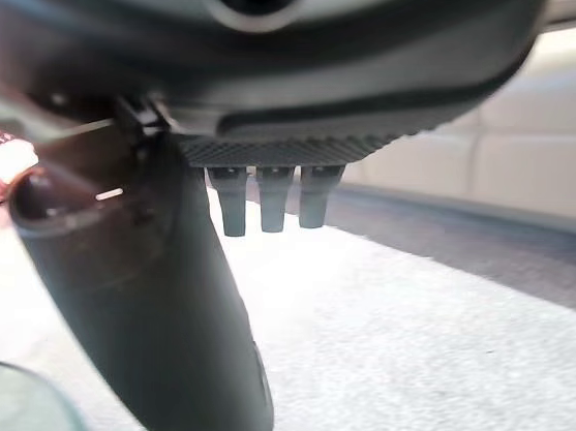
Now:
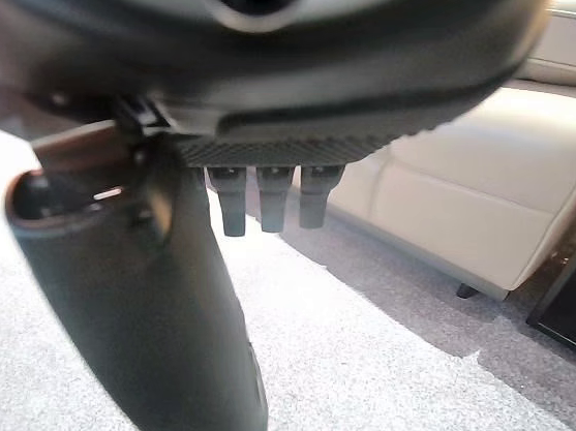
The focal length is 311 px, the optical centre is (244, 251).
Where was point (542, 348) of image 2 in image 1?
out of view
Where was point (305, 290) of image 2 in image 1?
[415, 285]
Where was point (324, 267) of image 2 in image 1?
[428, 259]
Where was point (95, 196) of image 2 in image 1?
on the gripper
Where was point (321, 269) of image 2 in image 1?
[425, 261]
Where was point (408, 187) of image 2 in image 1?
[512, 151]
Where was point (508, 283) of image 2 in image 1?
out of view
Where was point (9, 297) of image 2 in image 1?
hidden
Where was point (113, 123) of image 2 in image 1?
on the gripper
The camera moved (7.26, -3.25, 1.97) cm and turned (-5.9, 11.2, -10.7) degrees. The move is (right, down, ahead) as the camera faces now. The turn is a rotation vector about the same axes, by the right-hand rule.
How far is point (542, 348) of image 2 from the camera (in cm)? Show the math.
Same point in image 1: out of view, so can't triangulate
Depth by eye ≈ 50.6 cm
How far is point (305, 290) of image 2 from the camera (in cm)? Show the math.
Same point in image 1: (415, 285)
Lens distortion: small
Corrected for the turn = (415, 285) rotated by (5.9, -11.2, 10.7) degrees = (336, 275)
Disparity in x = 336 - 305 = 31 px
Pixels from centre = 336 - 244 = 92 px
Depth = (focal length × move right - pixels from centre × move ahead) / disparity = (311 × 7.26 - 92 × 1.97) / 31 = (2257.86 - 181.24) / 31 = 2076.62 / 31 = 67.0 cm
